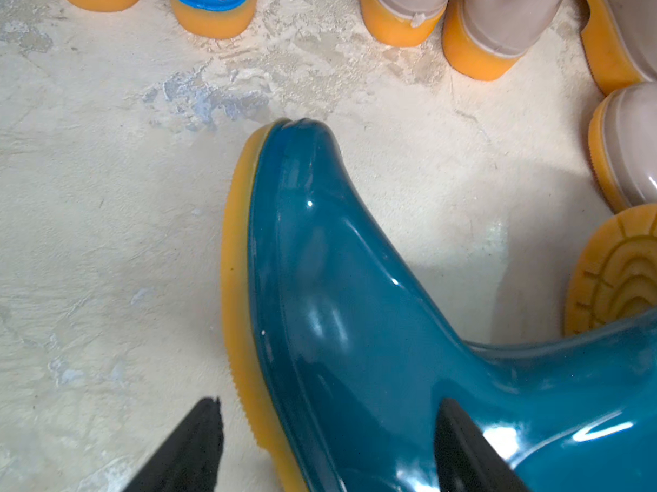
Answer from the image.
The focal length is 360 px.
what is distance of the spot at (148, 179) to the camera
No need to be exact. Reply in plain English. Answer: The z-distance from the camera to the spot at (148, 179) is 8 inches.
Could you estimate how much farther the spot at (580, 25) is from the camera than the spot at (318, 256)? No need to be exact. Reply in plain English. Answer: Taking the spot at (318, 256) as the reference, the spot at (580, 25) is farther away by 7 inches.
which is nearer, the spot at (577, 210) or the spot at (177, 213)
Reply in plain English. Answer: Comparing how far the spot at (577, 210) and the spot at (177, 213) are from the camera, the nearer is the spot at (177, 213).
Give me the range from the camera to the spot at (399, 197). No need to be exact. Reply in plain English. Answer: The depth at the spot at (399, 197) is 9 inches.
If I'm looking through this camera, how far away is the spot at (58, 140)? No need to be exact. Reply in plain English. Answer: The depth of the spot at (58, 140) is 8 inches.
